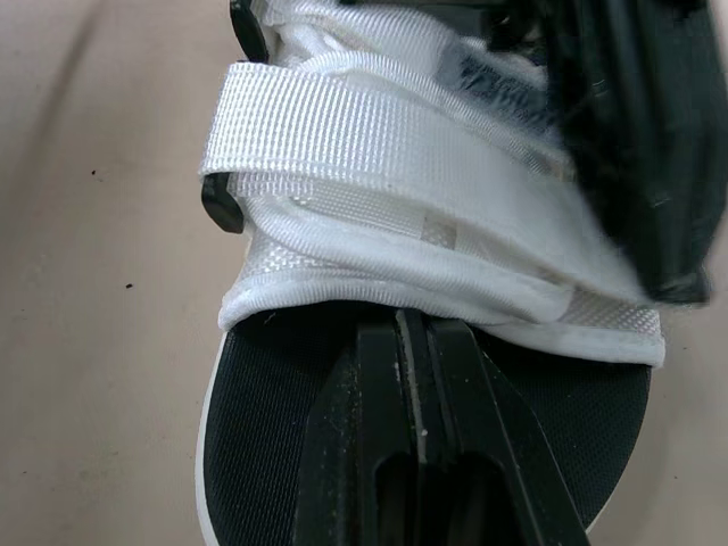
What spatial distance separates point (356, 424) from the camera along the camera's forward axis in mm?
61

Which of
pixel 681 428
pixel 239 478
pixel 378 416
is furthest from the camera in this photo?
pixel 681 428

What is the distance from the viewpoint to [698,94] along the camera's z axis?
0.253 ft

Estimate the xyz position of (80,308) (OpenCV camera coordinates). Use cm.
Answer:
(-7.2, 0.9, 11.1)

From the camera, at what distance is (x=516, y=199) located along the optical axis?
0.292 ft

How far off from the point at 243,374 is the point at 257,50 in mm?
68

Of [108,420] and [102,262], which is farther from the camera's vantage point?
[102,262]

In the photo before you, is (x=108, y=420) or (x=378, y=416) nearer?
(x=378, y=416)

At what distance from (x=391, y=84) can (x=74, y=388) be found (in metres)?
0.097

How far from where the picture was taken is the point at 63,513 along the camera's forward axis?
8.8 cm

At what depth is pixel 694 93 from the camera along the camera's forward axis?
7.7cm

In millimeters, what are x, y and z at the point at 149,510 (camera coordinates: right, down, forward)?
(-44, 48, 90)

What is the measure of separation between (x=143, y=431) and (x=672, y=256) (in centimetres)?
11.4

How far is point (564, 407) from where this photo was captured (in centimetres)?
9.3

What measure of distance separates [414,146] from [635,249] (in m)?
0.048

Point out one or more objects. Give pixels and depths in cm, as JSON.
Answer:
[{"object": "fastened white strap", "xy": [375, 138], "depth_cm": 7.9}, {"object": "black footbed", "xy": [283, 455], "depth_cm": 8.2}]

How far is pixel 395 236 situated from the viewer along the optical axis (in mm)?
80

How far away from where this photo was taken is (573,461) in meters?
0.090
